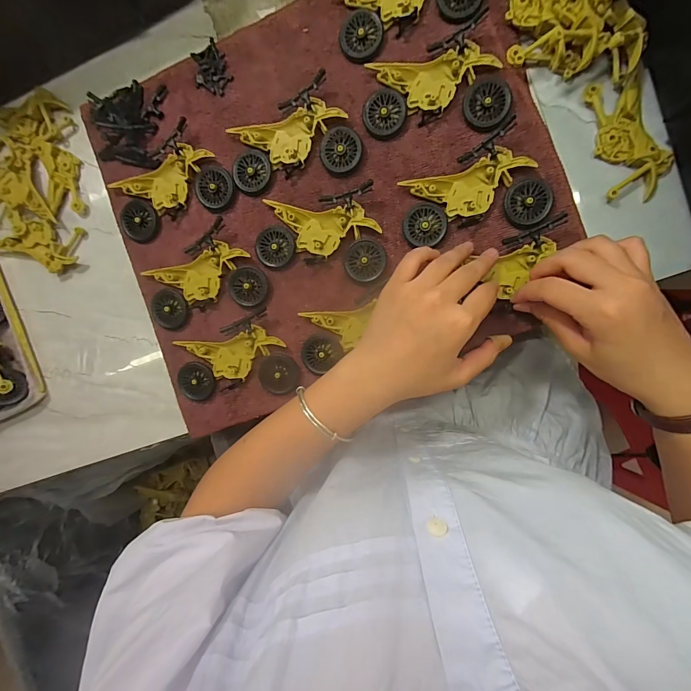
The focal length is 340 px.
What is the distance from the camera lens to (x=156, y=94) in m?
0.321

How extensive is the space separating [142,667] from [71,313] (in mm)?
333

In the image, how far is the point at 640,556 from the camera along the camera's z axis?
0.158m

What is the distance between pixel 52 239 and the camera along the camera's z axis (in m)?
0.348

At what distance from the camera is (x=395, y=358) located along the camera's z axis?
0.239 meters

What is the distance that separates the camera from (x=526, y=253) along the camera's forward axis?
11.14 inches

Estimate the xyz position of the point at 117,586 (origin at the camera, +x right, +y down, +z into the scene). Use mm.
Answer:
(-148, 157, 223)

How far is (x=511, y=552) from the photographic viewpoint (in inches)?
6.89

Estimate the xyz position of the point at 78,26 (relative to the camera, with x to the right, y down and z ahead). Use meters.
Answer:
(-0.246, -0.294, 0.315)

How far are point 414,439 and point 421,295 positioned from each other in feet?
0.493

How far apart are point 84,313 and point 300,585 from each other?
13.46 inches

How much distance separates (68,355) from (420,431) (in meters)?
0.374

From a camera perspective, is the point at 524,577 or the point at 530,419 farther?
the point at 530,419

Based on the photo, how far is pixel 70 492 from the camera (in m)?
0.509

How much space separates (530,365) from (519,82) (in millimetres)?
271

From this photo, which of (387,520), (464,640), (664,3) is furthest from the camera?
(664,3)

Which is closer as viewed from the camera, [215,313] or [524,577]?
[524,577]

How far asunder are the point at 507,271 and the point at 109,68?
42.6 centimetres

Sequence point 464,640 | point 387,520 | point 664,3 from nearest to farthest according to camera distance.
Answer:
point 464,640
point 387,520
point 664,3

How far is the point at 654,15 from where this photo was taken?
0.832 feet

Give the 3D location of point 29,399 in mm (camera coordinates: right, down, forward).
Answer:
(-331, 56, 358)

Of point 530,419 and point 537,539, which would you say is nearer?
point 537,539

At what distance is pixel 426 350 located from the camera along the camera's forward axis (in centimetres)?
23.4
